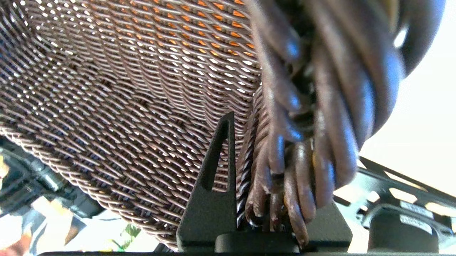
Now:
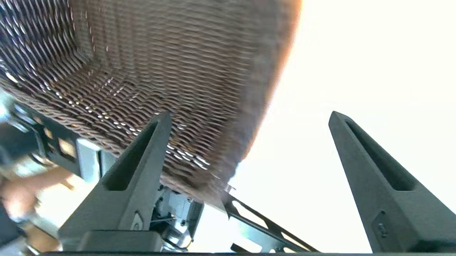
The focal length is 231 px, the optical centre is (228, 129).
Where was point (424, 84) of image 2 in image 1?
out of view
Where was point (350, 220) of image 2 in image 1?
out of view
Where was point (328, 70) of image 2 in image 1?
out of view
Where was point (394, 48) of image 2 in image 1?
out of view
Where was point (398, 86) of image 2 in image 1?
out of view
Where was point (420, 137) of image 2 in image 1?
out of view
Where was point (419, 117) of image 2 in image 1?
out of view
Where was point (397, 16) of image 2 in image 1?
out of view
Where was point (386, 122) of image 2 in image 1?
out of view
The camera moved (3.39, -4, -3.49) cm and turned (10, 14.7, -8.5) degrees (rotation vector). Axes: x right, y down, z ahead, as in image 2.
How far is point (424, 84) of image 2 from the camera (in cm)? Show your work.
Match in image 1: out of view, so can't triangulate
Estimated depth ≈ 27.4 cm
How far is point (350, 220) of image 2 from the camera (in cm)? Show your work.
Match in image 1: out of view, so can't triangulate
Estimated depth ≈ 38.6 cm
